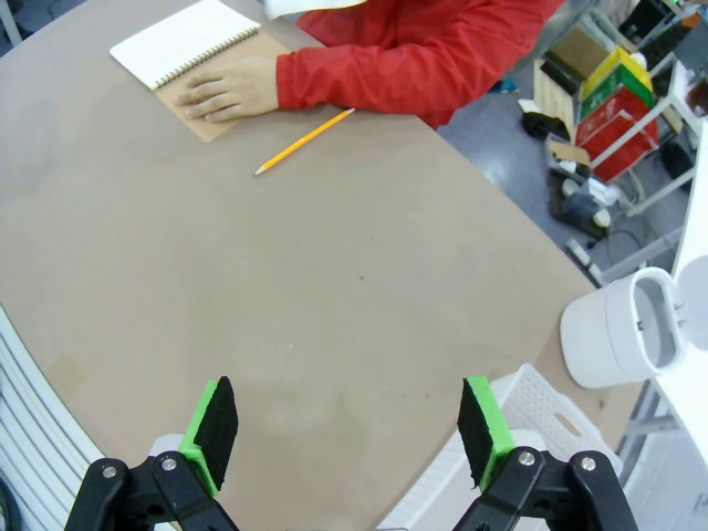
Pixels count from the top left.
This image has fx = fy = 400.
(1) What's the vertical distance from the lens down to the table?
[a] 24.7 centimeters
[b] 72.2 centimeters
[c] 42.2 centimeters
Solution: c
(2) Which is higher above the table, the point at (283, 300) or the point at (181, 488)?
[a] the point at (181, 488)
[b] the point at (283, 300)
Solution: a
